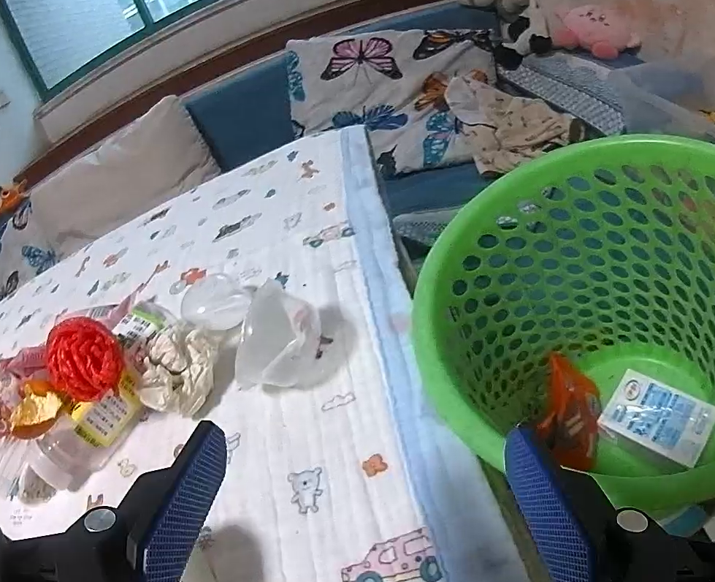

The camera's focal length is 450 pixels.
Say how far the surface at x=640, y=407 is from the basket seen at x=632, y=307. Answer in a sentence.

In the real scene, the surface at x=640, y=407 and the basket seen at x=632, y=307 are separated by 97 mm, point to point.

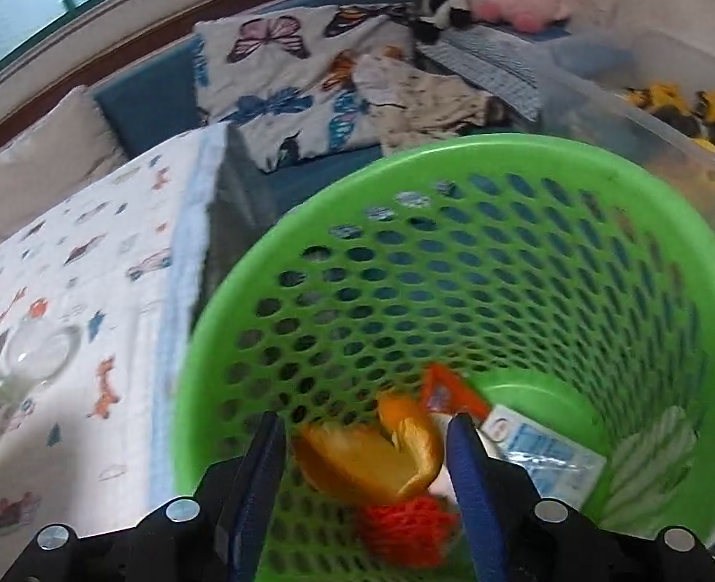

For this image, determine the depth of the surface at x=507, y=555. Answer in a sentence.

The surface at x=507, y=555 sits 66 mm from the camera.

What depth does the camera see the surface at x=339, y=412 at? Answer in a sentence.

From the viewpoint of this photo, the surface at x=339, y=412 is 329 mm away.

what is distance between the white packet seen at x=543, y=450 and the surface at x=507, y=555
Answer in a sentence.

As the crow flies, the white packet seen at x=543, y=450 to the surface at x=507, y=555 is 282 mm.

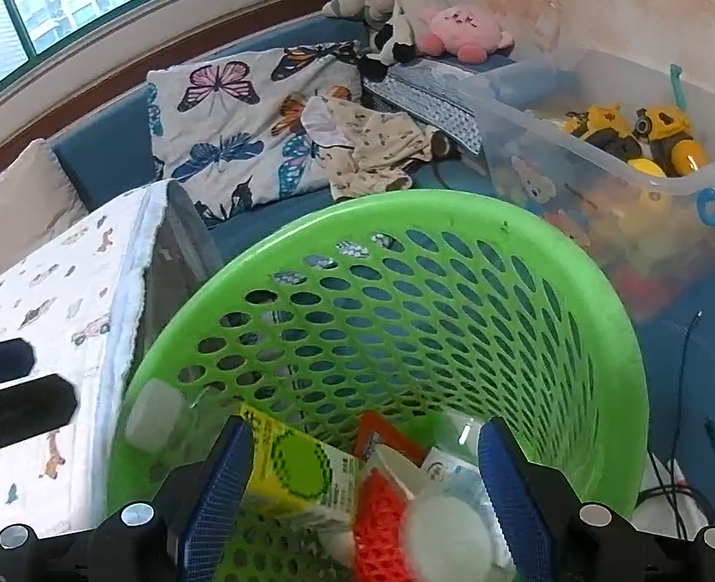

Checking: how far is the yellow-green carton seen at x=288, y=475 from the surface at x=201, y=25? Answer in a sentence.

Measured in 3D, the distance from the yellow-green carton seen at x=288, y=475 to the surface at x=201, y=25 is 1891 mm.

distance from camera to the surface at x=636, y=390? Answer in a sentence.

By my estimate, the surface at x=636, y=390 is 131 mm from the camera.

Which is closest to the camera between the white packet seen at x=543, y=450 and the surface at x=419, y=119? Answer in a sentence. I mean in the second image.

From the camera's viewpoint, the closer of the white packet seen at x=543, y=450 and the surface at x=419, y=119 is the white packet seen at x=543, y=450.

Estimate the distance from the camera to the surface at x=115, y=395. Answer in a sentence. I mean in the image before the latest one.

By my estimate, the surface at x=115, y=395 is 251 mm from the camera.

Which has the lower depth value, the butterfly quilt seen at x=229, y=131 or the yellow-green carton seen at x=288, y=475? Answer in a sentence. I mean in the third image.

Between the butterfly quilt seen at x=229, y=131 and the yellow-green carton seen at x=288, y=475, the one that comes first in depth is the yellow-green carton.

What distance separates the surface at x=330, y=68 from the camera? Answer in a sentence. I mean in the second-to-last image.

The depth of the surface at x=330, y=68 is 1040 mm.

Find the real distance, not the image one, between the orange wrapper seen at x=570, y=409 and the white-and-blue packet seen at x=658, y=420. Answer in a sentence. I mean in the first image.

The orange wrapper seen at x=570, y=409 and the white-and-blue packet seen at x=658, y=420 are 85 mm apart.

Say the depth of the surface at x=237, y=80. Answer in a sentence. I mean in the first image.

The camera is separated from the surface at x=237, y=80 by 1205 mm.

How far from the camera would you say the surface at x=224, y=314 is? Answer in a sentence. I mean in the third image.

The surface at x=224, y=314 sits 284 mm from the camera.

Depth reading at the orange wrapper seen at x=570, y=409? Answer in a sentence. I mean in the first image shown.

The orange wrapper seen at x=570, y=409 is at a depth of 355 mm.

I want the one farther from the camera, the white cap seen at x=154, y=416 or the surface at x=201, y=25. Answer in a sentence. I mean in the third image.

Between the white cap seen at x=154, y=416 and the surface at x=201, y=25, the greater distance from the camera belongs to the surface at x=201, y=25.

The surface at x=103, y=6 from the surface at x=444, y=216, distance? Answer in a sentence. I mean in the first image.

A string stretched from the surface at x=103, y=6 to the surface at x=444, y=216 would measure 1975 mm.

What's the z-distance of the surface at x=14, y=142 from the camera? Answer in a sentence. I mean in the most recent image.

The picture puts the surface at x=14, y=142 at a depth of 1214 mm.

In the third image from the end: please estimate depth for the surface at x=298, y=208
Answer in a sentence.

The surface at x=298, y=208 is at a depth of 463 mm.

